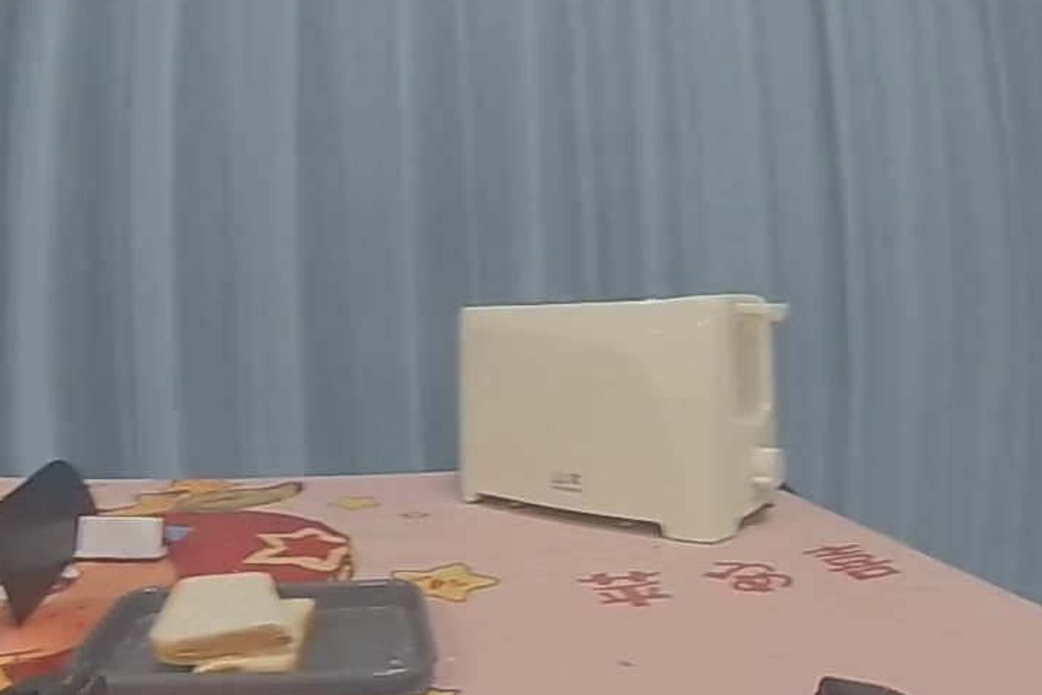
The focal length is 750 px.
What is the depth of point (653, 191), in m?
1.193
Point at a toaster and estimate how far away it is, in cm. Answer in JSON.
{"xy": [608, 404], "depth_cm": 50.3}
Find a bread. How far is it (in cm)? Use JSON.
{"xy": [225, 618], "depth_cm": 29.3}
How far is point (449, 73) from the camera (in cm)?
117.8
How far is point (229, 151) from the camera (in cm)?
115.8
